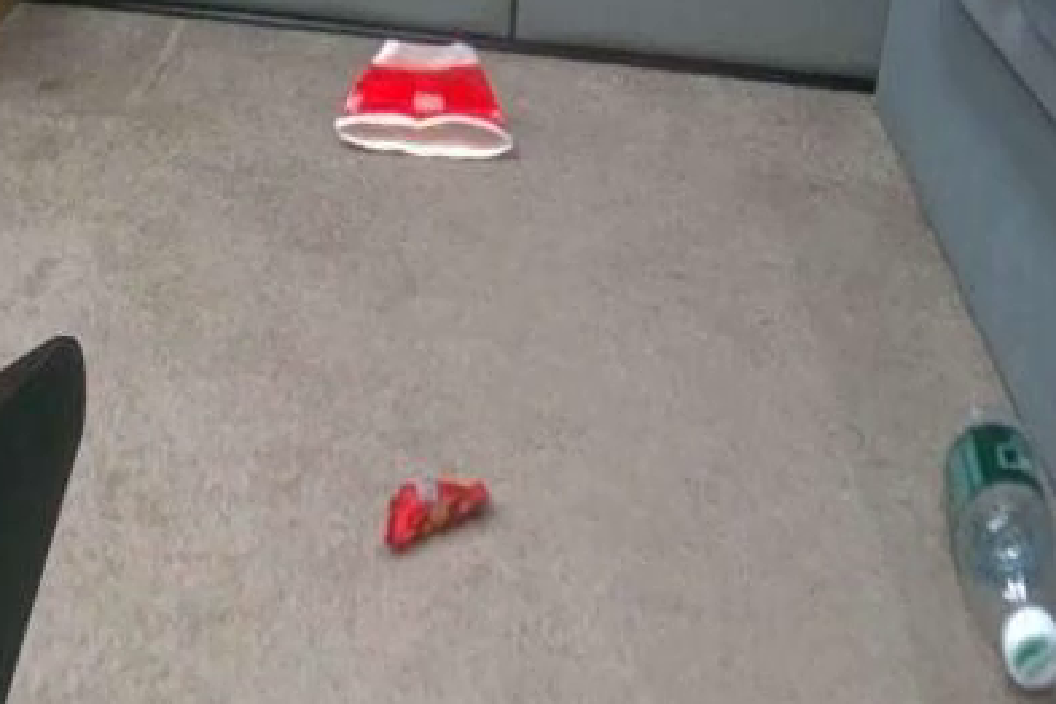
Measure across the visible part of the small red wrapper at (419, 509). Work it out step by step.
Actual size ≈ 6.2 cm
Opposite edges: (384, 526), (479, 481)
Size in the image = √((479 - 384)² + (526 - 481)²) = 105 px
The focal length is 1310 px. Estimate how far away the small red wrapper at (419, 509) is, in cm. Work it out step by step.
Distance = focal length · actual size / size in the image = 1310 · 6.2 / 105 = 77.4 cm
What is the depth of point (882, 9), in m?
1.333
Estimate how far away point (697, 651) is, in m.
0.705
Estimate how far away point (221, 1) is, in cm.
137.9
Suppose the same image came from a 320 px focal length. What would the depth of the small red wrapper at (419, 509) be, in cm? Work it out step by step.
Distance = focal length · actual size / size in the image = 320 · 6.2 / 105 = 18.9 cm
